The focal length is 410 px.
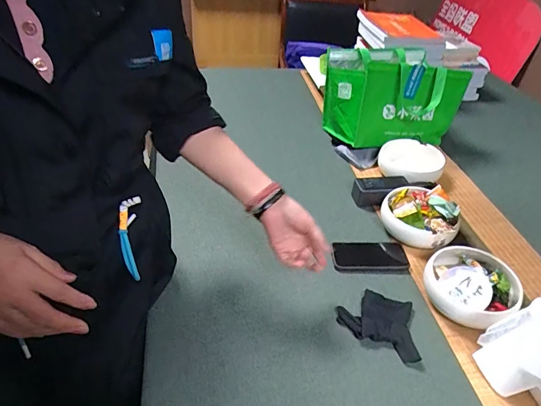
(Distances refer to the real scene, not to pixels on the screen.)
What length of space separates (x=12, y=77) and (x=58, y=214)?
15.7 cm

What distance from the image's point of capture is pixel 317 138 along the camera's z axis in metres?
1.258

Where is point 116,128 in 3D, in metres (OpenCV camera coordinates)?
(-0.185, -0.089, 0.494)

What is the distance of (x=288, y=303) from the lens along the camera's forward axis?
71.8 centimetres

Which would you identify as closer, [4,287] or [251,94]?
[4,287]

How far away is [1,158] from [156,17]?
0.229m

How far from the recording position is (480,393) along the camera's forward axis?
2.024 ft

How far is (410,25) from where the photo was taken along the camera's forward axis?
1408 mm

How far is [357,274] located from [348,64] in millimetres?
627

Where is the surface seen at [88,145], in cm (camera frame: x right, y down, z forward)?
(-20.5, -6.5, 46.5)

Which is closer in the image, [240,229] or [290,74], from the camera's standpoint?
[240,229]

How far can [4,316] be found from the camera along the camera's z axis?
0.404 metres

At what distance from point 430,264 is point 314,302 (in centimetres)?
22.8

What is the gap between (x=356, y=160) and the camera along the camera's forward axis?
1072 millimetres

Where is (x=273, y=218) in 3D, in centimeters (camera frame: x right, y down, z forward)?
(0.5, 2.3, 62.4)

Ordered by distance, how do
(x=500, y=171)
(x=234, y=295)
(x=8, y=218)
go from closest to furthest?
(x=8, y=218)
(x=234, y=295)
(x=500, y=171)

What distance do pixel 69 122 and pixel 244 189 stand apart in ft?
1.063

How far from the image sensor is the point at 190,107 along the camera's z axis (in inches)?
24.66

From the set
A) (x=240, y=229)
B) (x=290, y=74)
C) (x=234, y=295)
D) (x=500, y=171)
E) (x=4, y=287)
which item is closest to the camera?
(x=4, y=287)

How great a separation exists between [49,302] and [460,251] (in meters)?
0.687

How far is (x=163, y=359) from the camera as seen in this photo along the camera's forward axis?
611 mm

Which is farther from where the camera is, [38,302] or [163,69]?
[163,69]

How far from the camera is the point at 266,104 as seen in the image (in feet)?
4.249
